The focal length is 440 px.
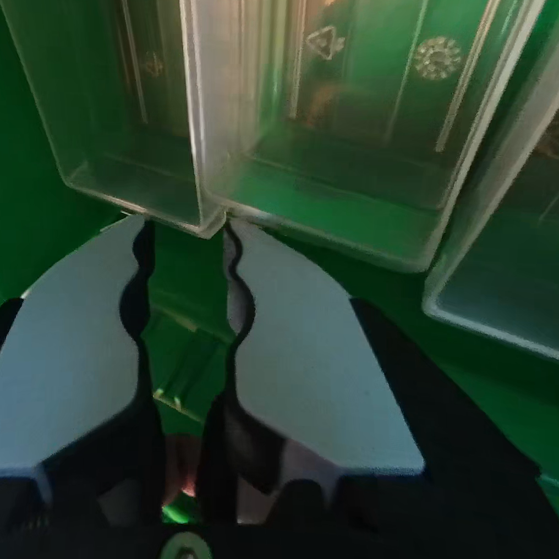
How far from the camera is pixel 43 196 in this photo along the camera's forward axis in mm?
137

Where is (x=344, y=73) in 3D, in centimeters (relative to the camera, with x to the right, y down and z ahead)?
(1.5, -5.4, 11.9)

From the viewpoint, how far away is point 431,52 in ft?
0.36

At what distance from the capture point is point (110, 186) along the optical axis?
5.40 inches

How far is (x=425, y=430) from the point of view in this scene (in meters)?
0.07

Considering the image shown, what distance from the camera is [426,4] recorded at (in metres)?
0.10

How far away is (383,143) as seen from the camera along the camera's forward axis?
12.9cm

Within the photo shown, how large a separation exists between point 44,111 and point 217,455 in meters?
0.11

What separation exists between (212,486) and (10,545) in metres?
0.08

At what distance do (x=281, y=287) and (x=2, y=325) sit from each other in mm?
58

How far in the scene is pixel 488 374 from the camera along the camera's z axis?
14.6 cm

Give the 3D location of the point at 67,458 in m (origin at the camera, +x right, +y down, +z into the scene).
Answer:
(-0.031, 0.026, 0.060)

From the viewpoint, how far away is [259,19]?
107mm

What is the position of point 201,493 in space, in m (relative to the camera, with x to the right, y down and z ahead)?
(-0.023, 0.059, 0.124)

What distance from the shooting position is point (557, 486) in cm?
12.9
